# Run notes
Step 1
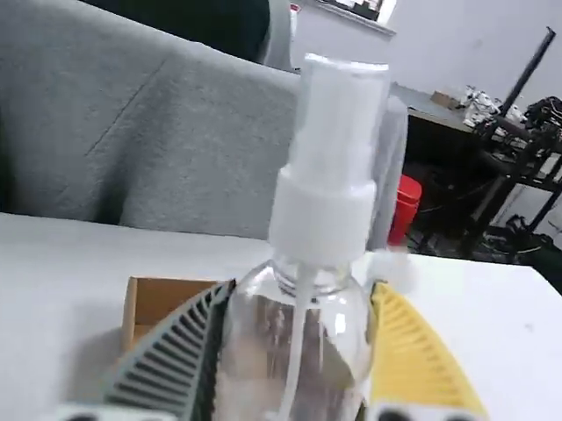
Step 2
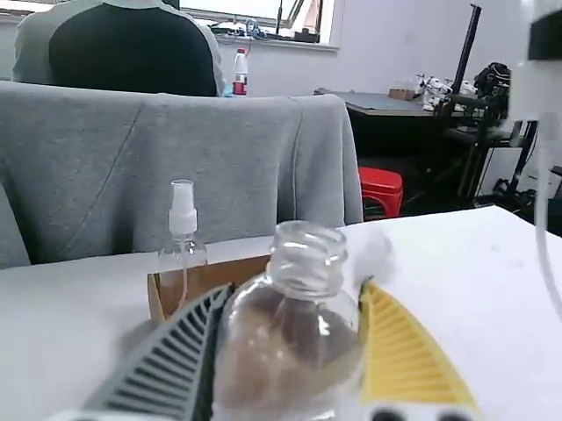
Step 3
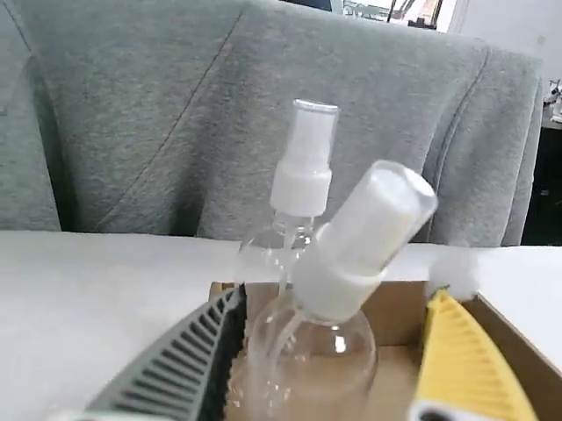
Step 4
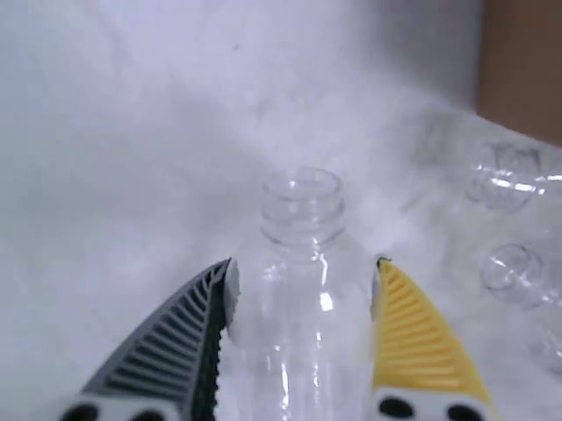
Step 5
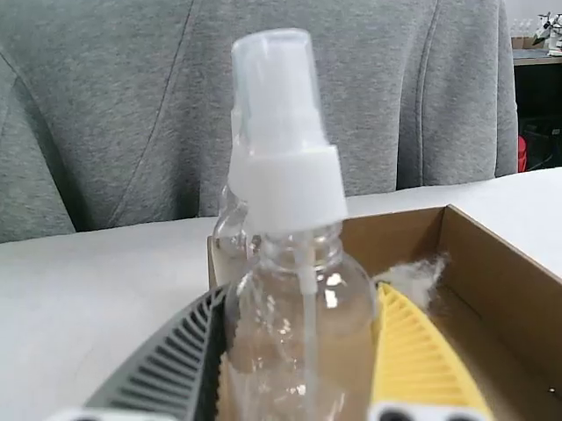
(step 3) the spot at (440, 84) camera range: 332mm
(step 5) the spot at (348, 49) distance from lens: 336mm
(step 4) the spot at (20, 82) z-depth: 128mm
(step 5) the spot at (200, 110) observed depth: 332mm
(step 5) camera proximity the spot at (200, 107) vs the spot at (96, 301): The spot at (96, 301)
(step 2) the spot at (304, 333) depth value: 100mm
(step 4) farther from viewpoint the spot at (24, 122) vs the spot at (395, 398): The spot at (24, 122)
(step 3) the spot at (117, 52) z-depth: 288mm
